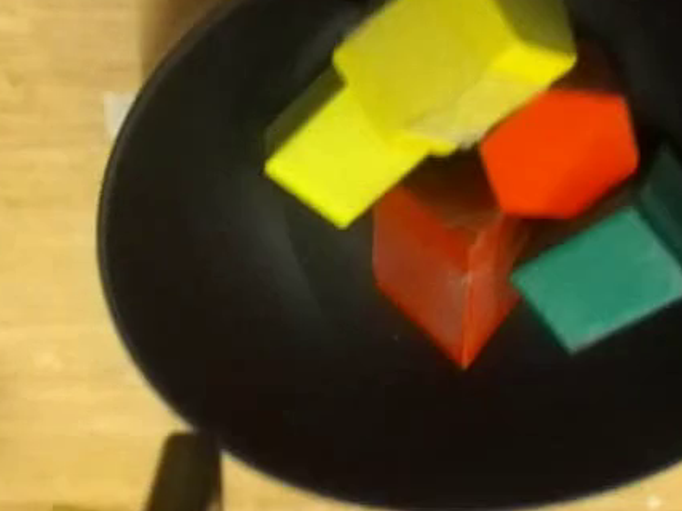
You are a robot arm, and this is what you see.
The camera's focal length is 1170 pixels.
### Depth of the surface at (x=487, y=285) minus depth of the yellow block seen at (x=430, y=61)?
The additional distance from the camera to the surface at (x=487, y=285), beyond the yellow block seen at (x=430, y=61), is 1.8 inches.

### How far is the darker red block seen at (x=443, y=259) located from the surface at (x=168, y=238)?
Taking depth into account, the darker red block seen at (x=443, y=259) and the surface at (x=168, y=238) are 2.7 inches apart.

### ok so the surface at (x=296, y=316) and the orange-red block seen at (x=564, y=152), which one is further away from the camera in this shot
Between the surface at (x=296, y=316) and the orange-red block seen at (x=564, y=152), the one lying at greater depth is the surface at (x=296, y=316).

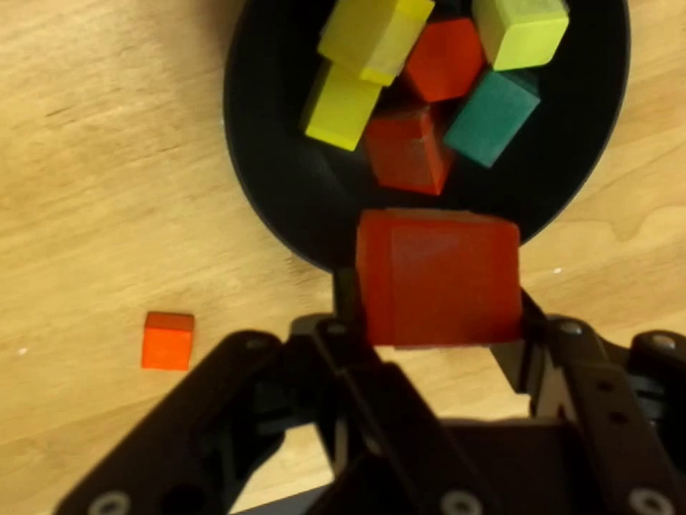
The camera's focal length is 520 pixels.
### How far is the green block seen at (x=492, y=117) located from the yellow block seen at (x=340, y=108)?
Taking depth into account, the green block seen at (x=492, y=117) and the yellow block seen at (x=340, y=108) are 2.8 inches apart.

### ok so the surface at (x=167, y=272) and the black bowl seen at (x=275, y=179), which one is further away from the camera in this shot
Between the surface at (x=167, y=272) and the black bowl seen at (x=275, y=179), the one lying at greater depth is the surface at (x=167, y=272).

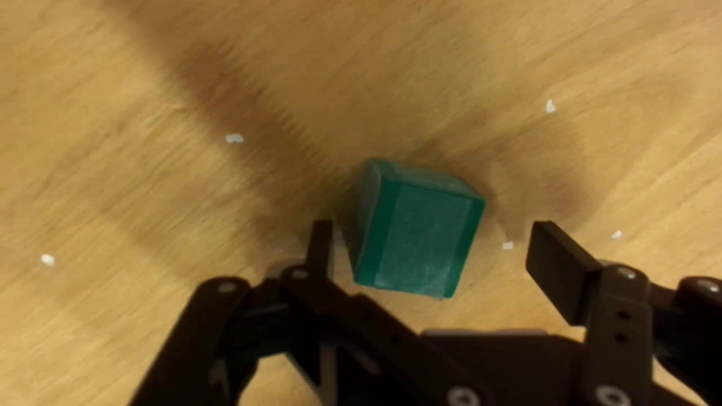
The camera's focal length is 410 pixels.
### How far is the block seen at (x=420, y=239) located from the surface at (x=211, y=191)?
Taking depth into account, the block seen at (x=420, y=239) and the surface at (x=211, y=191) are 3.1 inches apart.

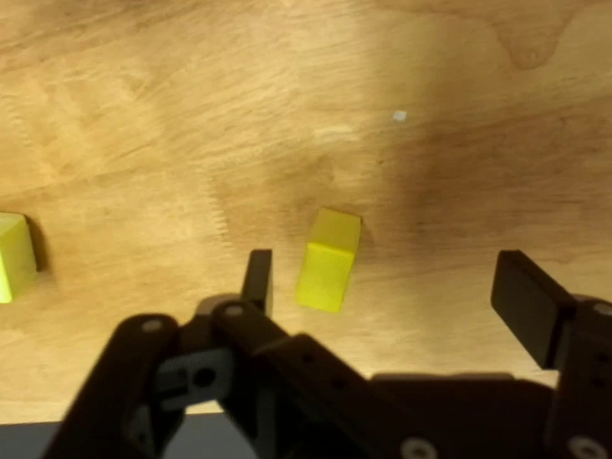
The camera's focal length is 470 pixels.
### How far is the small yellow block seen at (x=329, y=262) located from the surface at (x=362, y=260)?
Taking depth into account, the small yellow block seen at (x=329, y=262) and the surface at (x=362, y=260) are 1.4 inches apart.

